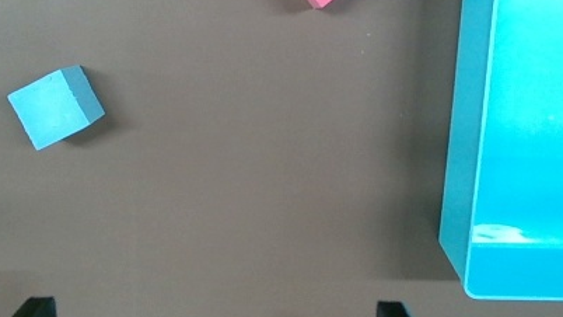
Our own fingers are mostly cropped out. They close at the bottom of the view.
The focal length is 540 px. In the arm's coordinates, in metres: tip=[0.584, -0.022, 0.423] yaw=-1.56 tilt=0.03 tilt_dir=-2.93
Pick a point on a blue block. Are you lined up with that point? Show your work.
Blue block: pixel (59, 105)
Going straight down, the gripper lands at: (240, 113)
Error right in the picture ~ -0.174 m
Error up in the picture ~ 0.017 m
Picture right, in the arm's axes = (cos(yaw), sin(yaw)) = (cos(-1.56), sin(-1.56)) = (0.011, -1.000)
Picture up, in the arm's axes = (-sin(yaw), cos(yaw)) = (1.000, 0.011)
Move = error right * picture right + error up * picture up = -0.174 * (0.011, -1.000) + 0.017 * (1.000, 0.011) = (0.015, 0.174) m
Target = tip + move = (0.584, -0.022) + (0.015, 0.174) = (0.599, 0.152) m
Length of the move = sqrt(0.015**2 + 0.174**2) = 0.175 m
Lined up (within 0.02 m)? 0.175 >= 0.02, so no
